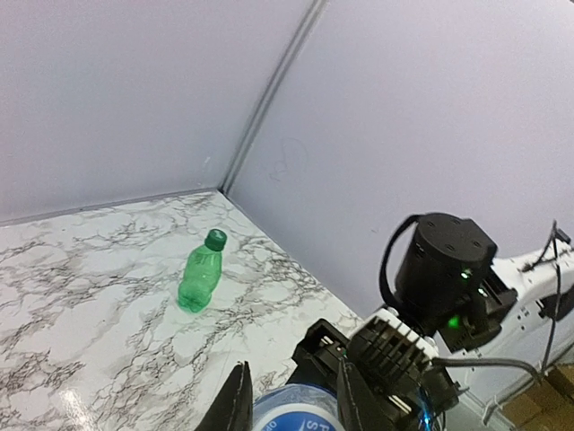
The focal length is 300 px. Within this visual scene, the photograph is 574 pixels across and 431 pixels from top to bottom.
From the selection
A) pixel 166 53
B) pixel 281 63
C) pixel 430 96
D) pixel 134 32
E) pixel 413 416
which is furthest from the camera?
pixel 281 63

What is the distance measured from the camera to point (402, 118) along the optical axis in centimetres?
63.7

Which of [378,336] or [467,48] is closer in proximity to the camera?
[378,336]

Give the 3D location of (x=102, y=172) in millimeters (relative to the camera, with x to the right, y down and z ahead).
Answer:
(-410, -104, 560)

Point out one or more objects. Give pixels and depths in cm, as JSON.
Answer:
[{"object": "green bottle", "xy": [199, 278], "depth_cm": 45.1}]

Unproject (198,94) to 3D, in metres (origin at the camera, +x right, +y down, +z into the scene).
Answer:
(-0.218, -0.292, 0.637)

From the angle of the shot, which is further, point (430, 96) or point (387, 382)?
point (430, 96)

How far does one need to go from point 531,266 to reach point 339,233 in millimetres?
531

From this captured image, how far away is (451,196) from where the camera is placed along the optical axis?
60.6 cm

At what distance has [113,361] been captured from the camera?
0.35 metres

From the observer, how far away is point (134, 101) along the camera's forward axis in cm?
51.7

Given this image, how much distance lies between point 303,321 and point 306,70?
0.62m

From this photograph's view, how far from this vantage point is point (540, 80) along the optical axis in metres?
0.45

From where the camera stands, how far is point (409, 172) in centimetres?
65.1

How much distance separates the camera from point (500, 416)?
587 millimetres

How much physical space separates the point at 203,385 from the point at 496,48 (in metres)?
0.85

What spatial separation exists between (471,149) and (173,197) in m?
0.72

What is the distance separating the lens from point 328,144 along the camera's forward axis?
0.75 meters
